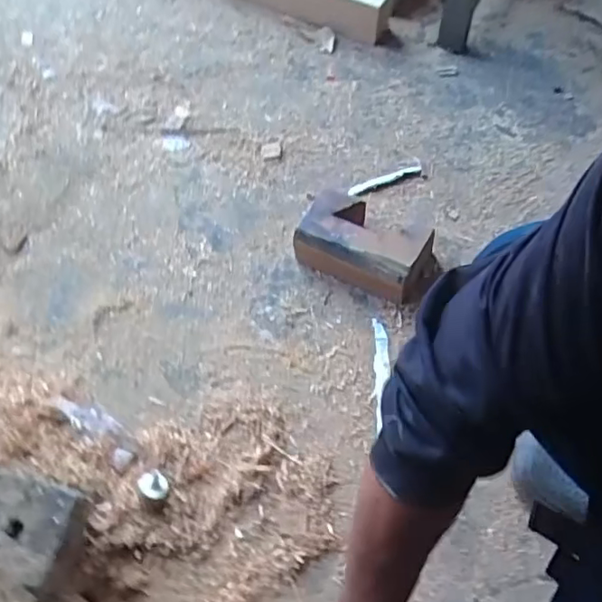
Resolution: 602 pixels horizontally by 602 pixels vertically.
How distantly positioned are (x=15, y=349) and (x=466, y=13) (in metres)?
0.94

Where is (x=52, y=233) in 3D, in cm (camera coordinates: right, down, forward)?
(-40.1, -10.9, 92.3)

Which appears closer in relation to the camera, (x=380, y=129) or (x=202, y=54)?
(x=380, y=129)

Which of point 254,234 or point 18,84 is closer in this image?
point 254,234

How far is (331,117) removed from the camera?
1.02m

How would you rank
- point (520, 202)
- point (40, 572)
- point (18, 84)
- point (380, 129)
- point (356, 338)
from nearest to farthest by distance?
point (40, 572)
point (356, 338)
point (520, 202)
point (380, 129)
point (18, 84)

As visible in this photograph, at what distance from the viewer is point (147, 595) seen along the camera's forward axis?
635 millimetres

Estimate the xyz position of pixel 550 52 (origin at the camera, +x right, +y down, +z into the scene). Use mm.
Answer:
(463, -461, 1075)

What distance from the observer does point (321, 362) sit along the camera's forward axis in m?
0.77

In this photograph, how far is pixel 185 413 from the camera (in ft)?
2.47

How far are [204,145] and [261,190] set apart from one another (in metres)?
0.16

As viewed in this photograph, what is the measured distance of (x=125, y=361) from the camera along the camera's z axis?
0.80 m

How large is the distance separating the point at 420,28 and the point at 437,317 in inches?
36.30

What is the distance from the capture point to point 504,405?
35.3 centimetres

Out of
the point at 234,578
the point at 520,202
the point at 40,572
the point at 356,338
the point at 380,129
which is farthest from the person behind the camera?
the point at 380,129

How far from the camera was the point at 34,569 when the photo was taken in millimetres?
538

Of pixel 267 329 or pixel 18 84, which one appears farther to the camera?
pixel 18 84

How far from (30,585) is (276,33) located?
103.9 cm

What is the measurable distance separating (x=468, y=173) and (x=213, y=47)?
57.5cm

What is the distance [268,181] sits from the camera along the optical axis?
3.200ft

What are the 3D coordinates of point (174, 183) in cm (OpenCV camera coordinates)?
(-21.5, -19.9, 97.5)

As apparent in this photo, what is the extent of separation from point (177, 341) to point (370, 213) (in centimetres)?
36.1

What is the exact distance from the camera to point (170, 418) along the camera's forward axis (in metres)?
0.75
